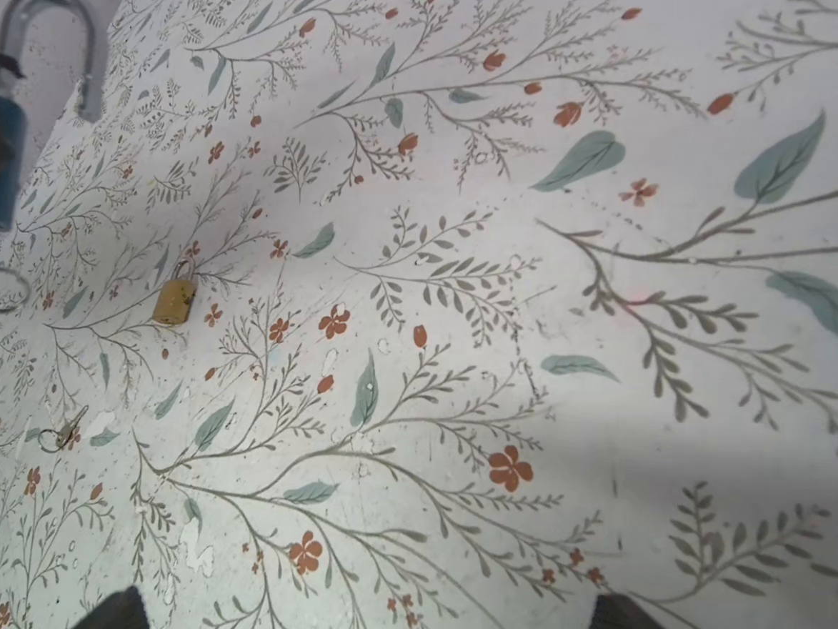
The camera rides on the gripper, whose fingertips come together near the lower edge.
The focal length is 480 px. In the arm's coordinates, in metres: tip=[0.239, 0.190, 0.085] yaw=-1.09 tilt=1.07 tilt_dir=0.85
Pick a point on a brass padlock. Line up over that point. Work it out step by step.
Brass padlock: pixel (176, 301)
Spot straight below the gripper: (493, 620)
Error right in the picture: about -0.174 m
Error up in the picture: about 0.162 m
Picture right, in the arm's axes = (cos(yaw), sin(yaw)) = (cos(-1.09), sin(-1.09)) = (0.462, -0.887)
Picture up, in the arm's axes = (-sin(yaw), cos(yaw)) = (0.887, 0.462)
Move = error right * picture right + error up * picture up = -0.174 * (0.462, -0.887) + 0.162 * (0.887, 0.462) = (0.063, 0.229) m
New position = tip + move = (0.239, 0.190) + (0.063, 0.229) = (0.302, 0.419) m
Length of the move = sqrt(0.063^2 + 0.229^2) = 0.238 m
Lined up before the move (within 0.02 m)? 0.238 >= 0.02, so no
